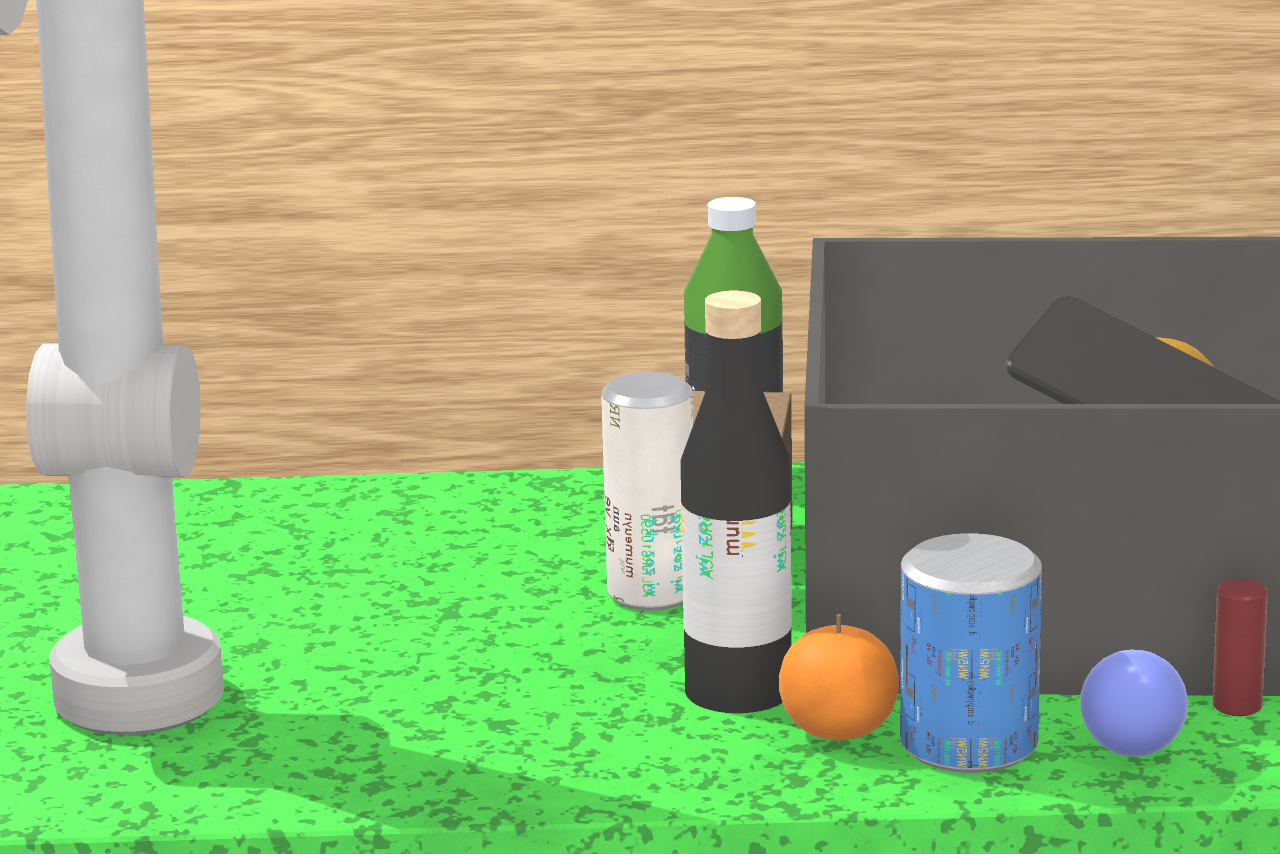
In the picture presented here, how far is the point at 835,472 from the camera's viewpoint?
1836 millimetres

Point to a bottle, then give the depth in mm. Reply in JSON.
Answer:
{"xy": [735, 523], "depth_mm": 1822}

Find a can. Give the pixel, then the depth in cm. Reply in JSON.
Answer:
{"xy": [644, 487], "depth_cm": 196.2}

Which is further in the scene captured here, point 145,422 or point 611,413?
point 611,413

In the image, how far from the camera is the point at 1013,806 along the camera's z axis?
5.748ft

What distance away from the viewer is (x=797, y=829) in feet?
5.731

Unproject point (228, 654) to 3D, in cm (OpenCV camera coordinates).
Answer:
(-23.8, 13.2, 195.1)

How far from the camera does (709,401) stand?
71.62 inches

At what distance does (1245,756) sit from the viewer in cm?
179.9

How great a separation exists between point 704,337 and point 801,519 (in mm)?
130

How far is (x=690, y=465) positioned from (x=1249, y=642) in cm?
31.8

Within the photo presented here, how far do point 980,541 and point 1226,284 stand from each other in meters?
0.373

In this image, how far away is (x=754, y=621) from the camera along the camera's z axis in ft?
6.050

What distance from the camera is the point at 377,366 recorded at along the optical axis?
8.212 feet

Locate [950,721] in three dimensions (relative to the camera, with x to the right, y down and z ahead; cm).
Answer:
(16.3, 15.5, 177.6)

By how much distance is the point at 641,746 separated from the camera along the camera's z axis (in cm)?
182.7

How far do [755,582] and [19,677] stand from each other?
1.416 feet
